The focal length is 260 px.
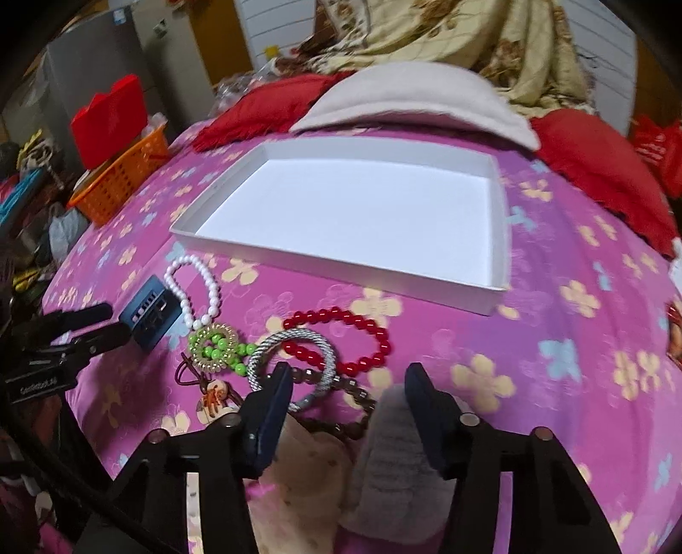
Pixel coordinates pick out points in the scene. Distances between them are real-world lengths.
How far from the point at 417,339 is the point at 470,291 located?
0.157ft

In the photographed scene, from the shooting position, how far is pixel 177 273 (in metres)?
0.252

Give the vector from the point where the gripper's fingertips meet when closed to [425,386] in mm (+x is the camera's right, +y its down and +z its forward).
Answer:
(31, -4, -34)

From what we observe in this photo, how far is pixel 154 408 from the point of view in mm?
166

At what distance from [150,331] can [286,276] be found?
0.144 metres

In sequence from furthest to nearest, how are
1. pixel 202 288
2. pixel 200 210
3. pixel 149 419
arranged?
1. pixel 200 210
2. pixel 202 288
3. pixel 149 419

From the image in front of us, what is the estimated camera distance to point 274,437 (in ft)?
0.270

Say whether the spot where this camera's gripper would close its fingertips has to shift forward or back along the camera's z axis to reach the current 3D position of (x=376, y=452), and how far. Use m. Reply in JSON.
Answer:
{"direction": "back", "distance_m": 0.019}

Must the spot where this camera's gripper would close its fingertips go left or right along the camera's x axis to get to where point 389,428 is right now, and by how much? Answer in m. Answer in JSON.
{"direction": "right", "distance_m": 0.021}

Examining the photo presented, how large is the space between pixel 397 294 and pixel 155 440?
17.4 centimetres

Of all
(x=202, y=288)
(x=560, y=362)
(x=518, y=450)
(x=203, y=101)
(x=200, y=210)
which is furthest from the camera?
(x=203, y=101)

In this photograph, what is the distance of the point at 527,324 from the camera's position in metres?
0.161

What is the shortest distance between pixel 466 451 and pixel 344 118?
1.541ft

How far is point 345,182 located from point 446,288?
19.3 centimetres

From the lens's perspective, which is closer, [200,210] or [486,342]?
[486,342]

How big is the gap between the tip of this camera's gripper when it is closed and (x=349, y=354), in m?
0.044

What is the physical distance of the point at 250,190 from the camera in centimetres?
31.5

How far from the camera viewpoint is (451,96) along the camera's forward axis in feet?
0.938

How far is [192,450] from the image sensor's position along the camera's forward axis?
64mm

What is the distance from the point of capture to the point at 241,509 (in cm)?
4.4

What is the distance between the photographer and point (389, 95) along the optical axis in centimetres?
32.2

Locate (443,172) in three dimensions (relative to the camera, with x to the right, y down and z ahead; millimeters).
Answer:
(121, -159, 276)

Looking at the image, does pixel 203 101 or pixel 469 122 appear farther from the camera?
pixel 203 101

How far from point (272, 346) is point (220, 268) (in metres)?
0.120

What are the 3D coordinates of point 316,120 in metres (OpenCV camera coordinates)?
(-0.048, -0.325, 0.386)

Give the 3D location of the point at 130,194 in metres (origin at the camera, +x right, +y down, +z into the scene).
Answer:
(-0.514, -0.262, 0.439)

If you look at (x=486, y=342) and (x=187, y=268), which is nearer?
(x=486, y=342)
